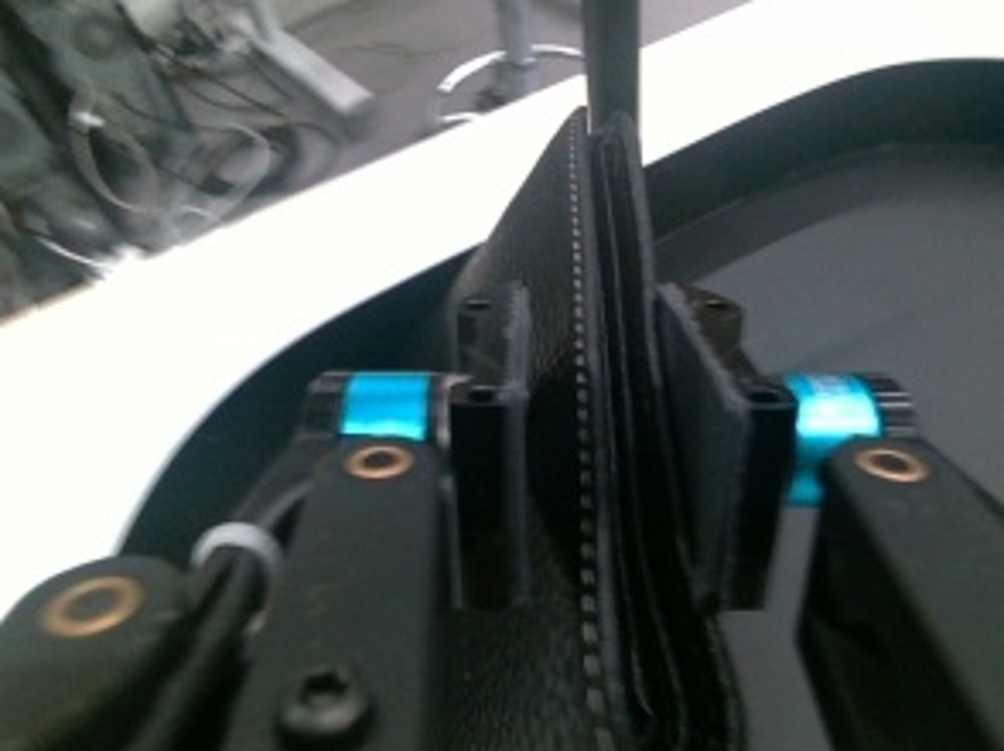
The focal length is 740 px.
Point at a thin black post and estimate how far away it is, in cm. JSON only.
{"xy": [602, 8], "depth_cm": 13.3}
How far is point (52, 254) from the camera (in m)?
1.21
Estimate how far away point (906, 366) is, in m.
0.19
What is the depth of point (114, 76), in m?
1.27
